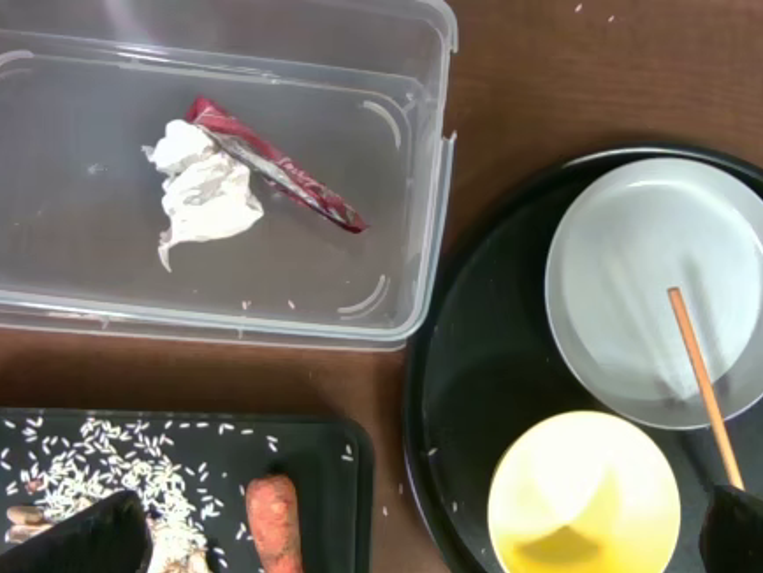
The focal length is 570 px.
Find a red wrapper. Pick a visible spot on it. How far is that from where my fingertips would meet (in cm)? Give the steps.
Where the fingertips would meet: pixel (424, 519), depth ≈ 9.5 cm
Red wrapper: pixel (231, 134), depth ≈ 35.4 cm
Forward = object depth - fingertip depth = 35.4 - 9.5 = 25.9 cm
Right of the fingertips ≈ -12.3 cm
Down from the fingertips ≈ -14.8 cm
Distance = √(forward² + right² + down²) = √(25.9² + (-12.3)² + (-14.8)²) = 32.3 cm
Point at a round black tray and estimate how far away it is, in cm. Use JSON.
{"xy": [489, 380], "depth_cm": 38.9}
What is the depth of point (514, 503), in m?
0.377
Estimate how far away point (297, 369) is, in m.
0.376
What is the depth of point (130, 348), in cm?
36.5
